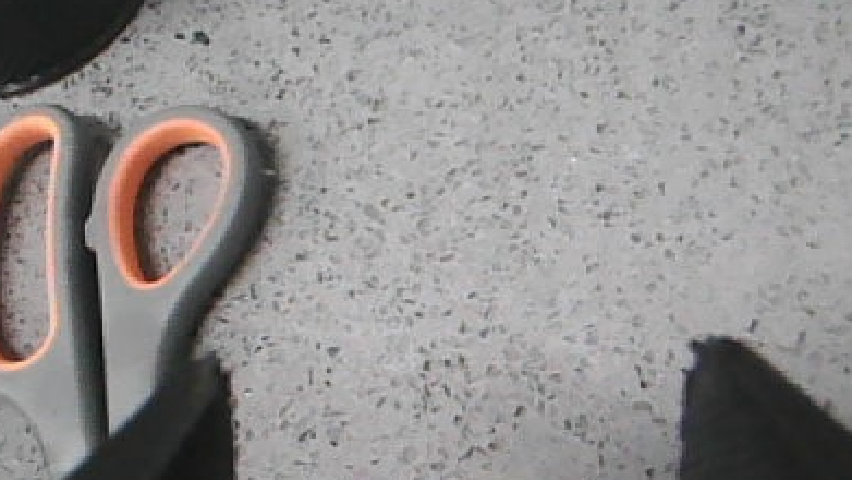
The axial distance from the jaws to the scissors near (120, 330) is 111 millimeters.
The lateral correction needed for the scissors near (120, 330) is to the left.
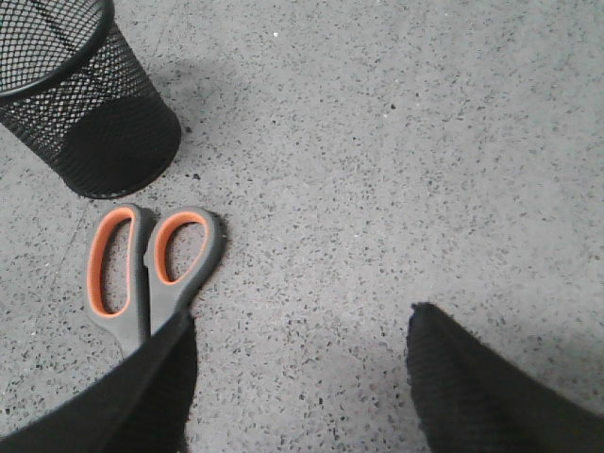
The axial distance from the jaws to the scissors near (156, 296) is 113 millimeters.
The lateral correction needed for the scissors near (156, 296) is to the left.
